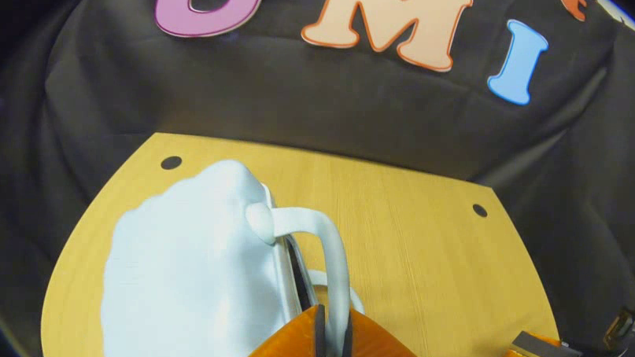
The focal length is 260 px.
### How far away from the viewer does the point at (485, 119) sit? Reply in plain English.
The depth is 20.7 in.

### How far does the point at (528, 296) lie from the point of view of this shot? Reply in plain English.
The point at (528, 296) sits about 13.8 in away.

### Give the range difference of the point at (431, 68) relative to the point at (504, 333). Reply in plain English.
Around 6.8 in deeper.

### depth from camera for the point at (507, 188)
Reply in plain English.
Approximately 23.4 in.

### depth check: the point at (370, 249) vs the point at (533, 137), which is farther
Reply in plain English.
The point at (533, 137), by depth.

